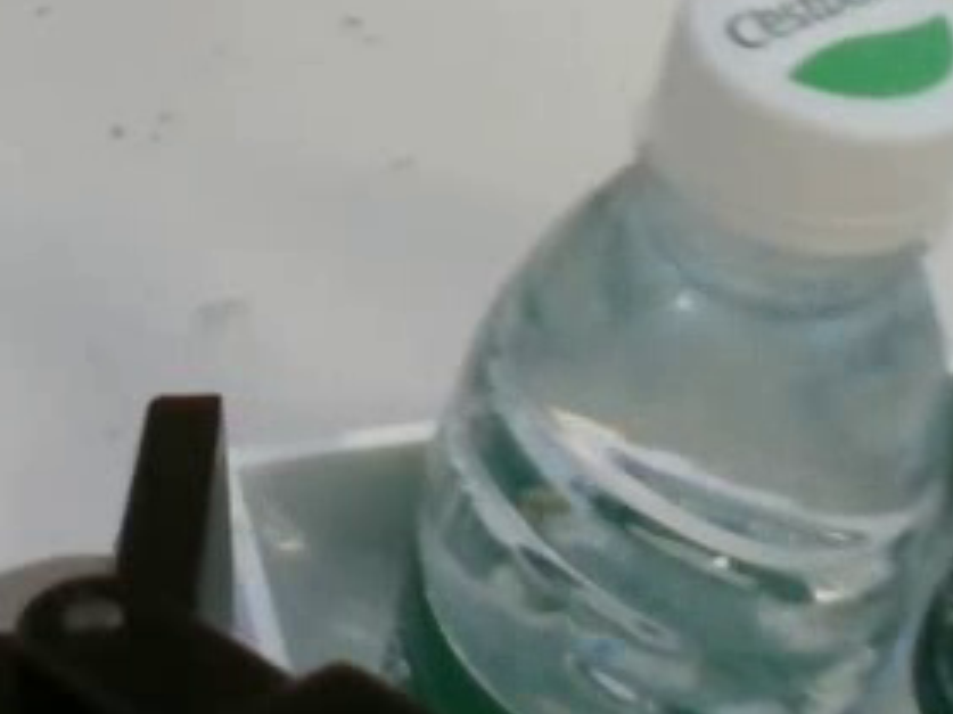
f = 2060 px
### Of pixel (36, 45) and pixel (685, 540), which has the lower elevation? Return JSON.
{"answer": "pixel (36, 45)"}

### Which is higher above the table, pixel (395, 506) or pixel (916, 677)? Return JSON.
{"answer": "pixel (395, 506)"}

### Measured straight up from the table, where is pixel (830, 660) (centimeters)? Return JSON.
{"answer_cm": 11.9}

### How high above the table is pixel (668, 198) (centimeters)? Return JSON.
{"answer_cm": 17.0}

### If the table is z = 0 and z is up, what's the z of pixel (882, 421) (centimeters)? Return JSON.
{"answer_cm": 14.9}

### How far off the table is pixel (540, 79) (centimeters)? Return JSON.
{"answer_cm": 0.0}

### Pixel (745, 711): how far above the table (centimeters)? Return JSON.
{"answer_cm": 11.2}

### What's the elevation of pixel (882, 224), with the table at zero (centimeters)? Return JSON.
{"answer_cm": 17.6}

